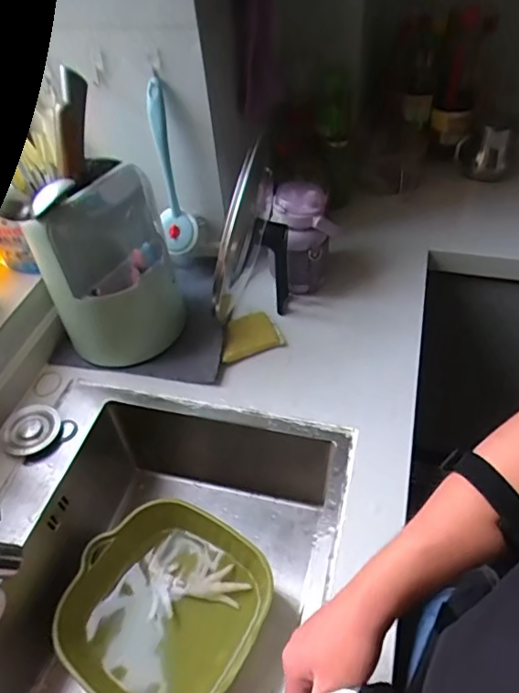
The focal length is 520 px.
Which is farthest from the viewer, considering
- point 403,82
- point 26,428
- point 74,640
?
point 403,82

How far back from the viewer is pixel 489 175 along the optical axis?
1.018 metres

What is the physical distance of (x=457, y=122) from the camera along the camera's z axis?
40.01 inches

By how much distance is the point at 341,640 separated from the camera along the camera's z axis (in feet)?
1.283

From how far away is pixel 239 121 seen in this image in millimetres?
816

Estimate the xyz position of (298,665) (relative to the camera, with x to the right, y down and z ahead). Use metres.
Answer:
(0.031, 0.256, 0.416)

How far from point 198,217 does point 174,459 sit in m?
0.398

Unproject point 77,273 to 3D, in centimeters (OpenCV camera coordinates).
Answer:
(-24.3, -9.7, 68.9)

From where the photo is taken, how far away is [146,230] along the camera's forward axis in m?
0.732

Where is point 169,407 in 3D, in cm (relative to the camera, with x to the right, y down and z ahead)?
(-13.1, 8.8, 75.0)

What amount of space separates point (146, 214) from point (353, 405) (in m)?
0.411

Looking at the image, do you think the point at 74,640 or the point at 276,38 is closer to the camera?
the point at 74,640

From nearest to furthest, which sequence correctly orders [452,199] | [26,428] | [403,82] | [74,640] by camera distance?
[74,640], [26,428], [403,82], [452,199]

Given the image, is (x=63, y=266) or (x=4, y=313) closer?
(x=63, y=266)

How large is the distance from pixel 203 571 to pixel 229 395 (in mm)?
253

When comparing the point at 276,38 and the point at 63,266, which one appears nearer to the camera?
the point at 63,266

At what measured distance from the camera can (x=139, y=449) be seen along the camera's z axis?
83.5 centimetres

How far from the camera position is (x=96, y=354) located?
2.544ft

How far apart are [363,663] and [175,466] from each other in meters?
0.511

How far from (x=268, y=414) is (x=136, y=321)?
0.231m

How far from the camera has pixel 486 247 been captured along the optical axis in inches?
48.09

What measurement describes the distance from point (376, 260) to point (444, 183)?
0.759 ft

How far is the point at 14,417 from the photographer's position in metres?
0.725
